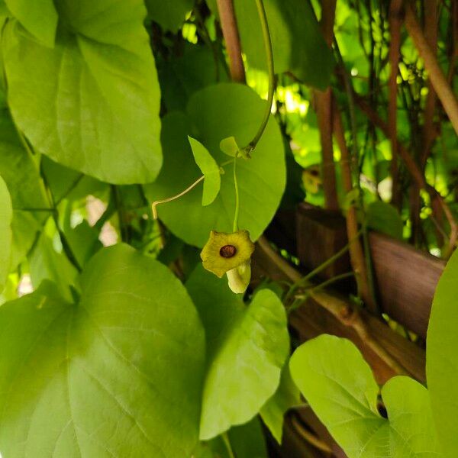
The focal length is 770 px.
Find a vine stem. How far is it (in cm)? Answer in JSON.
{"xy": [320, 268], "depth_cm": 47.3}
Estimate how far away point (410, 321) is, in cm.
45.5
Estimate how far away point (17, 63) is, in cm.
44.6
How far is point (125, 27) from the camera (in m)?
0.43
